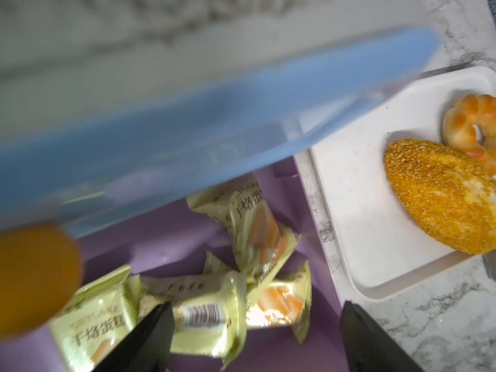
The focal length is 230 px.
After turning the printed photo 360 degrees, which side of the yellow-green packet at (98, 317) is the marble at (480, 331) on, left or right?
a: right
b: left
a
If the yellow-green packet at (98, 317) and the marble at (480, 331) were slid sideways until both sat on one line of sight from the camera, which would block the view of the other, the yellow-green packet at (98, 317) or the marble at (480, 331)?
a: the marble
b: the yellow-green packet
b
Sorting the image centre and the marble at (480, 331) by x ascending, which comes first, the object or the centre?
a: the object
b: the centre
b
To stretch a string straight from the camera to one object, which needs the longer string, the marble at (480, 331) or the yellow-green packet at (98, 317)?
a: the yellow-green packet
b: the marble
b
If the photo were rotated a quarter turn clockwise, would the yellow-green packet at (98, 317) end up nearer the top or bottom?
a: top
b: bottom
a
